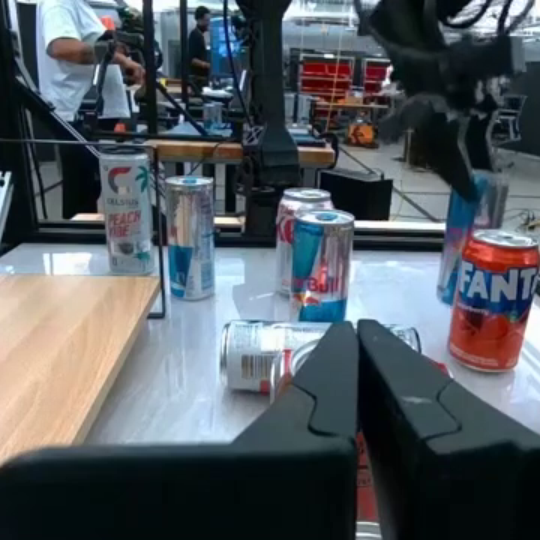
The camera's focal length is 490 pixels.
To come at the pale can @ (x=123, y=174) from its side facing away from the gripper, should you approach it from its left or right, in the camera's view? -> left
Which side edge of the frame is the pale can @ (x=123, y=174) closest to: right or left? -> left
With x increasing to the right across the image, is the x-coordinate of the silver can @ (x=191, y=227) greater than that of the red Fanta can @ (x=501, y=252)? -> no
If something is placed just right of the red Fanta can @ (x=501, y=252) in the picture, is it on the side of the red Fanta can @ (x=501, y=252) that faces the silver can @ (x=191, y=227)? -> no
